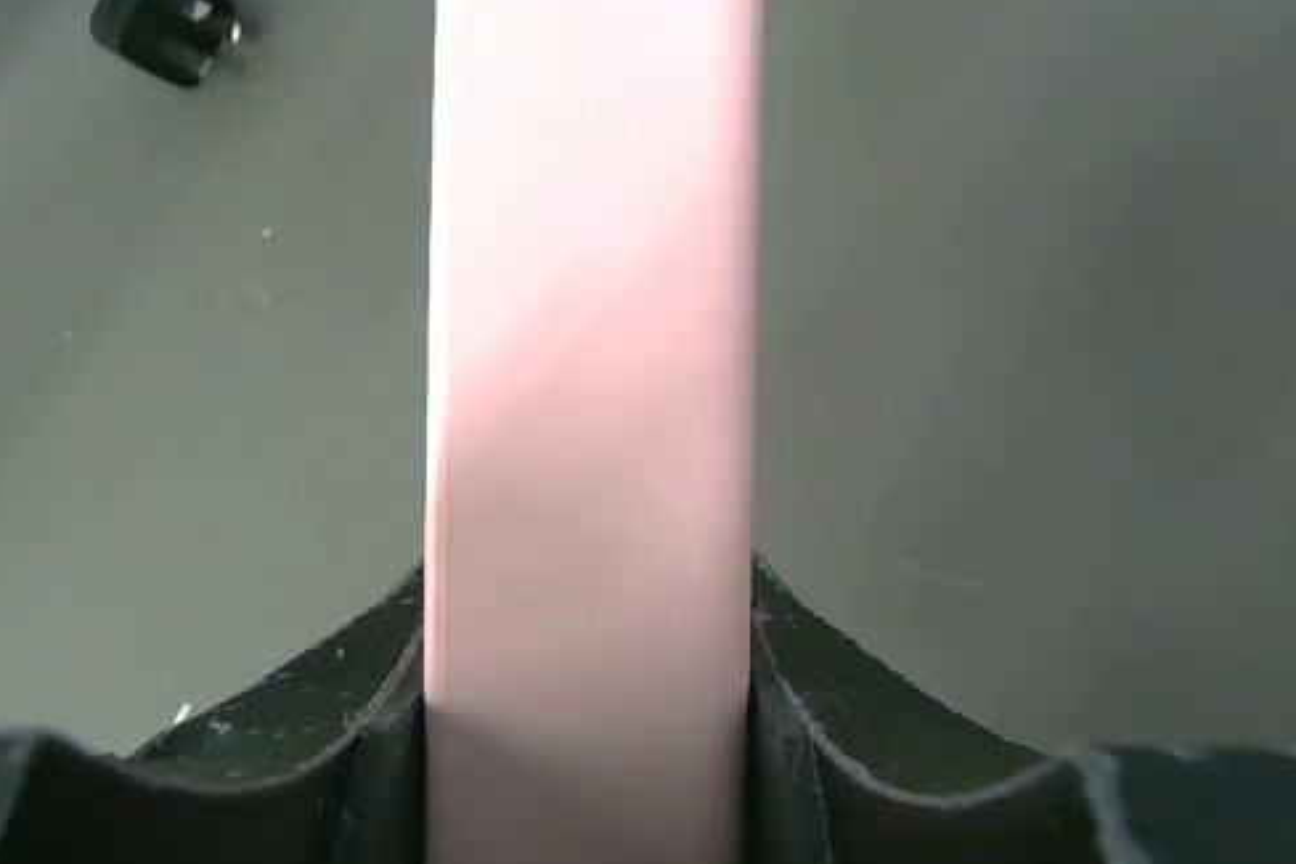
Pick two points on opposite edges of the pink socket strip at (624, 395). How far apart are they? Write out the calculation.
Physical span: about 2.6 cm
Endpoints: (431, 391), (752, 398)
Span in the image = sqrt((752 - 431)^2 + (398 - 391)^2) = 321 px
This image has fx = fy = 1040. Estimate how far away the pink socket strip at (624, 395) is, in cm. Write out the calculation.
Depth = focal length * physical span / span in the image = 1040 * 2.6 / 321 = 8.4 cm
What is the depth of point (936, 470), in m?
0.211
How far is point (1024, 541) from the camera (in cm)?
20.0
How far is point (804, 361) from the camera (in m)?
0.228
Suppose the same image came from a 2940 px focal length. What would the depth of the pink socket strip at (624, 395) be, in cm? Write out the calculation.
Depth = focal length * physical span / span in the image = 2940 * 2.6 / 321 = 23.8 cm
